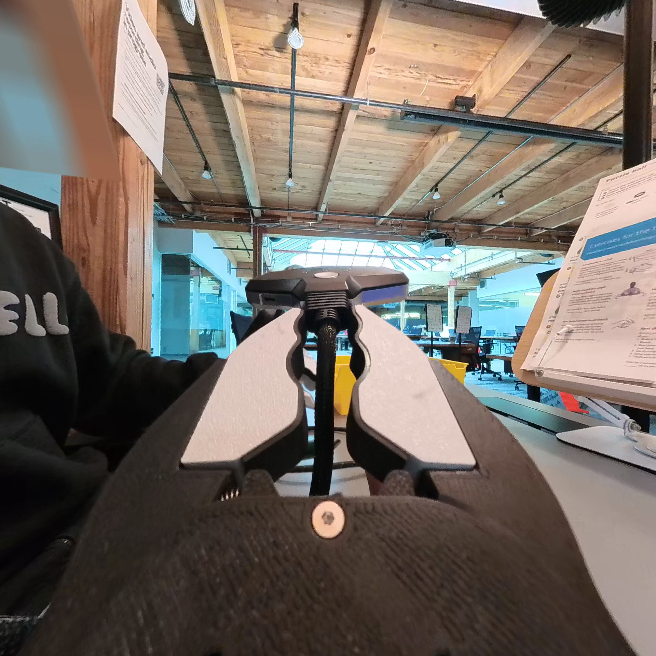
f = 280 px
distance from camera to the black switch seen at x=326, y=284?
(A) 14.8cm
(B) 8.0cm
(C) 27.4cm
A

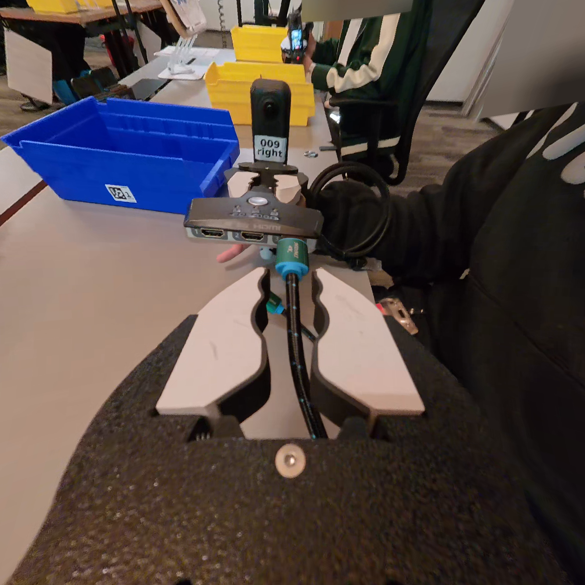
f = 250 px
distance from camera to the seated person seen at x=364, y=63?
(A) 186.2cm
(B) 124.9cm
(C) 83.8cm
C

